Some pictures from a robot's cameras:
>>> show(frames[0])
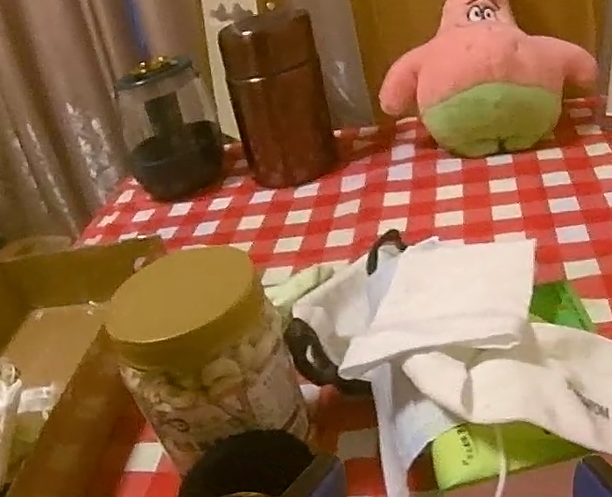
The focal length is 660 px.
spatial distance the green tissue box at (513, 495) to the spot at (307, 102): 57.2 cm
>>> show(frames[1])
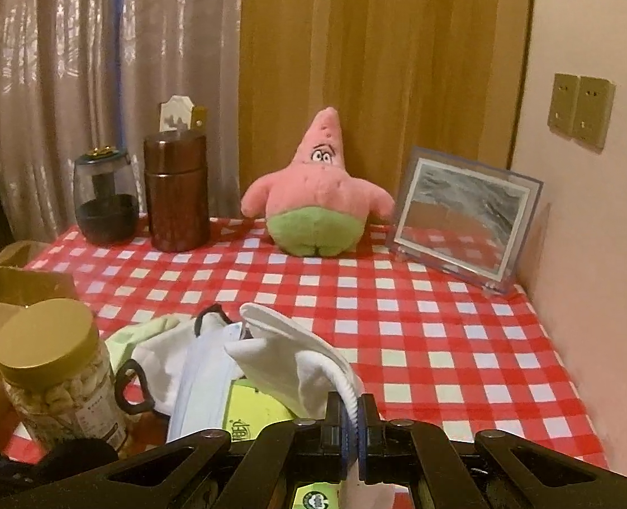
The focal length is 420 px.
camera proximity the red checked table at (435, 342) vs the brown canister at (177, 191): The red checked table
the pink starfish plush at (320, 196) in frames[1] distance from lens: 63.4 cm
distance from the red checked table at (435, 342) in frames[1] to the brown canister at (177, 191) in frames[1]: 46.6 cm
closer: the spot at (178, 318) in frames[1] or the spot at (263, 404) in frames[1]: The spot at (263, 404) in frames[1]
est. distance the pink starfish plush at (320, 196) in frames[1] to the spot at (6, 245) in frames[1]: 225.6 cm
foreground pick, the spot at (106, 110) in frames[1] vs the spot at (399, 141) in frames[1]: The spot at (399, 141) in frames[1]
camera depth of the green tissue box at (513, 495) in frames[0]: 26.6 cm
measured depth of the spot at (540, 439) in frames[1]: 33.6 cm
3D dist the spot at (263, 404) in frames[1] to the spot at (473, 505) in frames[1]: 24.1 cm
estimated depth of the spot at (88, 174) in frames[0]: 212.6 cm
